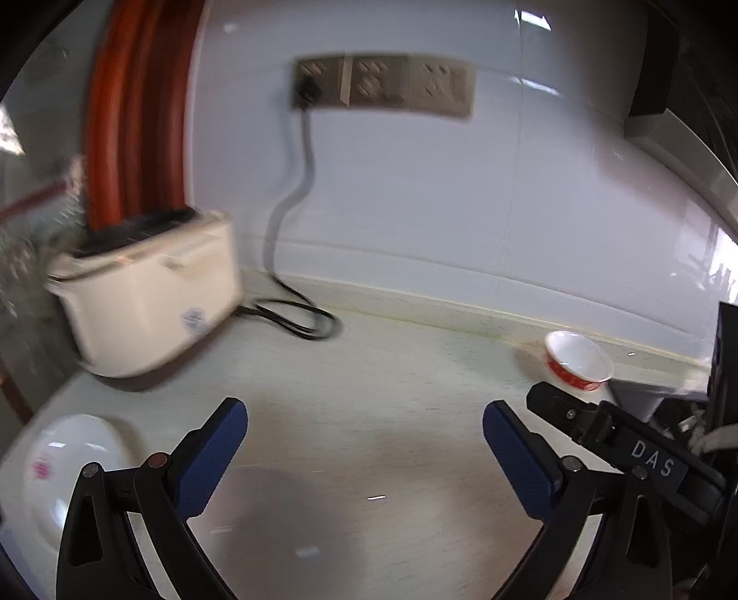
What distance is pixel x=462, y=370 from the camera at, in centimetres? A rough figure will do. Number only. 33
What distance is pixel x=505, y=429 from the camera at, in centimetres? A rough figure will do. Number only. 8
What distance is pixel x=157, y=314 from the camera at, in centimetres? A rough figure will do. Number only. 23
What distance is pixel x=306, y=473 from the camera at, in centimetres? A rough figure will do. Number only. 20
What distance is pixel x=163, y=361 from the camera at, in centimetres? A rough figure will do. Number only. 25
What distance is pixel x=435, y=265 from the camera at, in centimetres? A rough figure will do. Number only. 40
